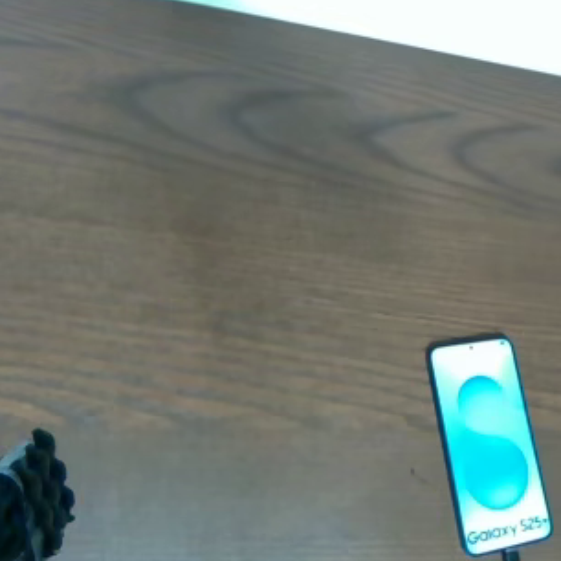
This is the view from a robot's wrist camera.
Along the camera's viewing axis, the phone is 471 millimeters out.
End to end, the phone spans about 160 millimeters.
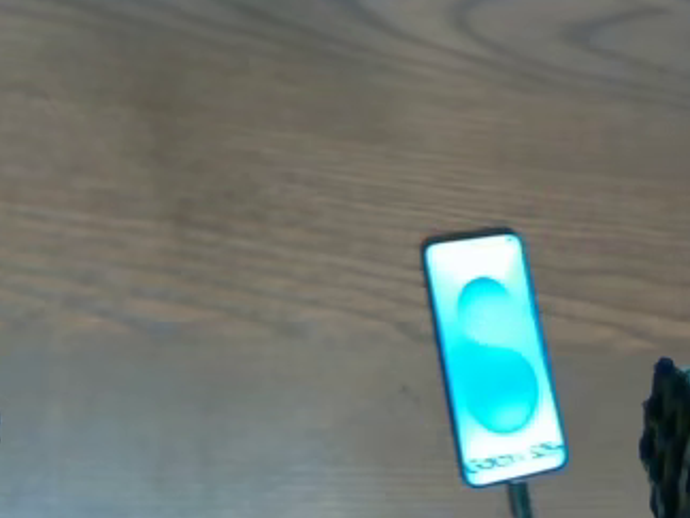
Along the camera's viewing axis, the phone is 468 millimeters out.
